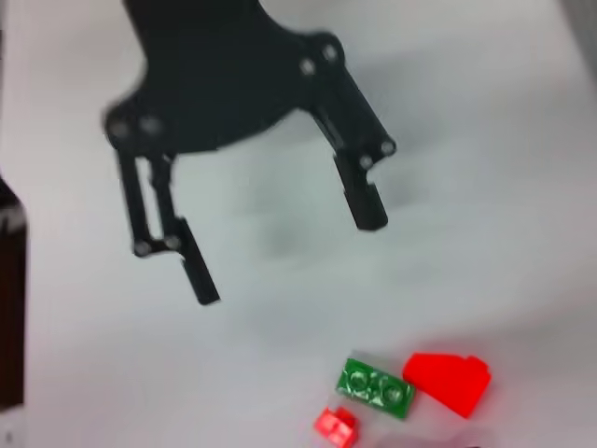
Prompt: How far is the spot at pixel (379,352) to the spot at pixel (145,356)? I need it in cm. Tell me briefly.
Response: The distance separating the spot at pixel (379,352) and the spot at pixel (145,356) is roughly 11.7cm.

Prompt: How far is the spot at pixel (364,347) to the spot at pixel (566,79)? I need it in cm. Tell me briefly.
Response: The distance separating the spot at pixel (364,347) and the spot at pixel (566,79) is roughly 17.9cm.

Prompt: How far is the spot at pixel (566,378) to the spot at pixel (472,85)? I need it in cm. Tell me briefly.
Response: The distance separating the spot at pixel (566,378) and the spot at pixel (472,85) is roughly 16.1cm.

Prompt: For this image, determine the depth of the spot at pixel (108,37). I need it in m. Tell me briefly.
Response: The spot at pixel (108,37) appears at a camera distance of 0.393m.

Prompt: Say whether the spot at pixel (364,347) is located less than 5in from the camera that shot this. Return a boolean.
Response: false

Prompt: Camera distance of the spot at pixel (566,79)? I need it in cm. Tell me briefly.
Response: The camera is separated from the spot at pixel (566,79) by 30.3cm.

